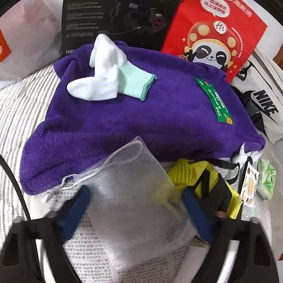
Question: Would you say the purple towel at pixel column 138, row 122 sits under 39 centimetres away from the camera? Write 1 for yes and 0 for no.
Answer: 1

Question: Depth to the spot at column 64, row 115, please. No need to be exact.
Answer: Roughly 11 centimetres.

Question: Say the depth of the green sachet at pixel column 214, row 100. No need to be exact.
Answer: Roughly 24 centimetres.

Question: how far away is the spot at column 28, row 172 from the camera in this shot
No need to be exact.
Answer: Roughly 9 centimetres.

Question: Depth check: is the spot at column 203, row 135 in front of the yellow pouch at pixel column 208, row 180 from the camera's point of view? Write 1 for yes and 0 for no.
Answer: 0

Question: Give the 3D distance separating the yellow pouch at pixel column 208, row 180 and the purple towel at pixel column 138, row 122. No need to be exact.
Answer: Roughly 10 centimetres.

